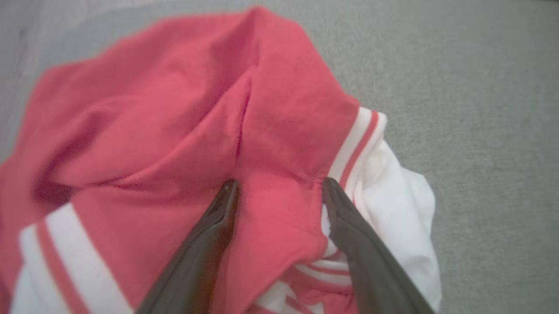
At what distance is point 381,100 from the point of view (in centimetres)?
14.4

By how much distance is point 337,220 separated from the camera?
7.9 centimetres

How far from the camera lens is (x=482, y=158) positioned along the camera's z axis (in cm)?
12.9

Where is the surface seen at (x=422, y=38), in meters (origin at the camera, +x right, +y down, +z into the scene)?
(0.118, -0.090, 0.167)

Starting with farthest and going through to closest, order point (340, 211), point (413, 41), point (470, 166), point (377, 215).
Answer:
point (413, 41)
point (470, 166)
point (377, 215)
point (340, 211)

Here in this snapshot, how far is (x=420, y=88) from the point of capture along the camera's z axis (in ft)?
0.48

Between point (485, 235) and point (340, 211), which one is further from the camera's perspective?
point (485, 235)

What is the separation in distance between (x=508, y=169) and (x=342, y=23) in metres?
0.16

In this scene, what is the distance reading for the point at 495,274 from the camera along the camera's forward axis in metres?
0.11

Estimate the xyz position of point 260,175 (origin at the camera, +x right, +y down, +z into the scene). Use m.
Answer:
(-0.008, 0.013, 0.108)

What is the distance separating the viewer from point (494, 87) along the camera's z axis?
14.8 centimetres

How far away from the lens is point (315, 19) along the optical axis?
175mm

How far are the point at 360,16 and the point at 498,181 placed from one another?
0.16 m

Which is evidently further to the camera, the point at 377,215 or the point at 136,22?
the point at 136,22

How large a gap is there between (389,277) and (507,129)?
0.16 m

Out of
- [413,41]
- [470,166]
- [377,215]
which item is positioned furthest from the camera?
[413,41]

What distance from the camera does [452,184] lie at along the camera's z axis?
0.12 metres

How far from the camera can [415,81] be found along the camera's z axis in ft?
0.49

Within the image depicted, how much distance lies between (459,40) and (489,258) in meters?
0.16

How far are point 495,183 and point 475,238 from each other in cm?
3.8

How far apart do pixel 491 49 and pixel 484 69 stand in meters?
0.03

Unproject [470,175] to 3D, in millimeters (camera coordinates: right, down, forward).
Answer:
(118, 16, 126)

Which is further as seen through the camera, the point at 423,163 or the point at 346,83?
the point at 346,83
